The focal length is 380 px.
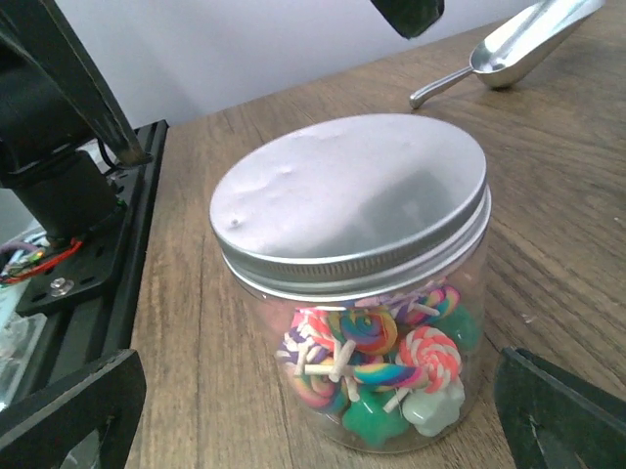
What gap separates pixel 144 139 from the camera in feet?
1.78

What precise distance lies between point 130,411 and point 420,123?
11.9 cm

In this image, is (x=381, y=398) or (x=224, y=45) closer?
(x=381, y=398)

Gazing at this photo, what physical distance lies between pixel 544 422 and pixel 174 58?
2.031 feet

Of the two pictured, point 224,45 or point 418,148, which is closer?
point 418,148

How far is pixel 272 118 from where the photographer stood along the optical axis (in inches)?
18.68

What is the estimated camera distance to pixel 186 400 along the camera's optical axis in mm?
186

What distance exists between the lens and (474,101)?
0.37 meters

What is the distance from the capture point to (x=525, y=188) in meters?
0.25

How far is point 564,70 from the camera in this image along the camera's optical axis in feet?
1.24

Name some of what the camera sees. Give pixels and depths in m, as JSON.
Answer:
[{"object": "lidded jar", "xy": [362, 283], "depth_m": 0.091}]

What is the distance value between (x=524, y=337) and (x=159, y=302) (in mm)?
210

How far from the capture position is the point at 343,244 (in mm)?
90

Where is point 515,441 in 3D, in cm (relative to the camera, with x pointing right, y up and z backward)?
(4.6, -4.6, -8.5)

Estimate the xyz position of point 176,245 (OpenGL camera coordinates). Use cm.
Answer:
(-10.5, -0.9, -29.8)

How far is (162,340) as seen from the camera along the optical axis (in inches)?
8.73

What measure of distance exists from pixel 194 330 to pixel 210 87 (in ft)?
1.56

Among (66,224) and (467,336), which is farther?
(66,224)
